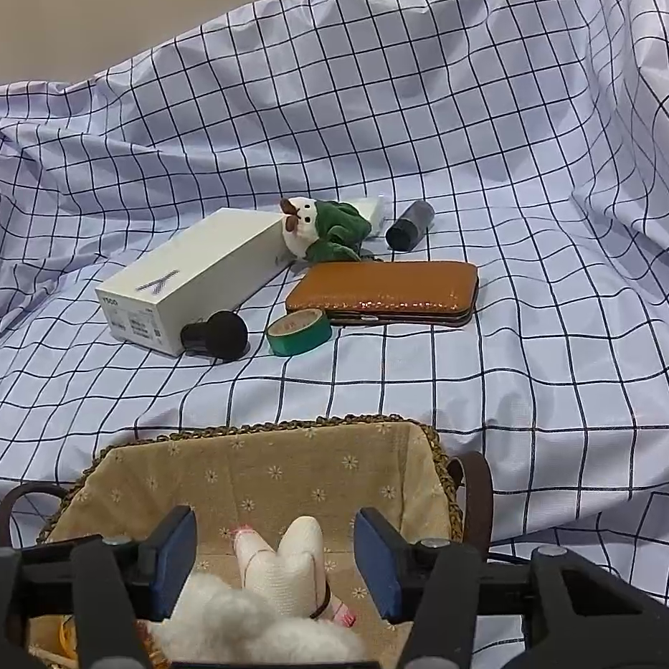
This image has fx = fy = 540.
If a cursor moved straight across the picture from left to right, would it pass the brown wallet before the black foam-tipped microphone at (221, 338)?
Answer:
No.
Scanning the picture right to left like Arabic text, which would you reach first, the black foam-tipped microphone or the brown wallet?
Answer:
The brown wallet.
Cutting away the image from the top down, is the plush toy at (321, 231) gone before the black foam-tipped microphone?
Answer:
Yes.
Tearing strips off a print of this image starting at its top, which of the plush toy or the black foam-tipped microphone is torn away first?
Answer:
The plush toy.
